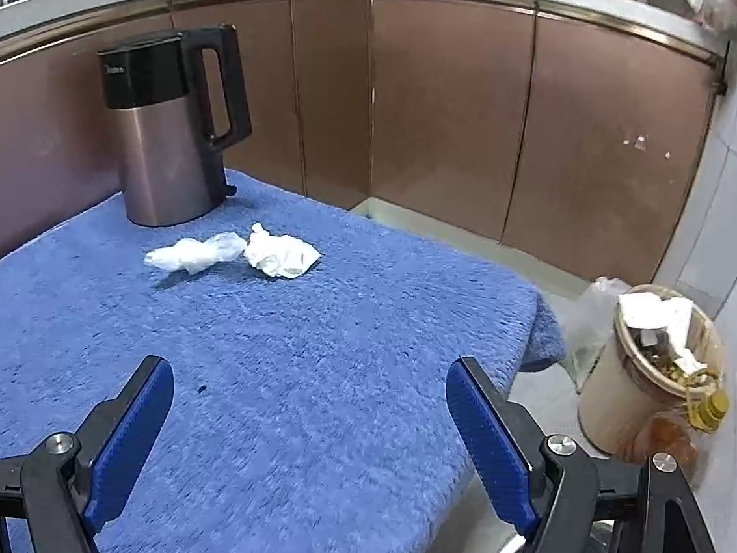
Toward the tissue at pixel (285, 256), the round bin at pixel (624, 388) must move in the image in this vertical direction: up.
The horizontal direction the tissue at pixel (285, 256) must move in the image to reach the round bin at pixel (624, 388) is right.
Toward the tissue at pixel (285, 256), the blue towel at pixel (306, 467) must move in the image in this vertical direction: up.
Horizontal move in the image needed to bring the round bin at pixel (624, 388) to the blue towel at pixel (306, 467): left.
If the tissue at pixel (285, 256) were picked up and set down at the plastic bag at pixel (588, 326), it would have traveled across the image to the right.
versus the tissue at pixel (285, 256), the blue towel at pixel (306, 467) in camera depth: closer
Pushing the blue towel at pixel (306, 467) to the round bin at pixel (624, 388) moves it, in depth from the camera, farther
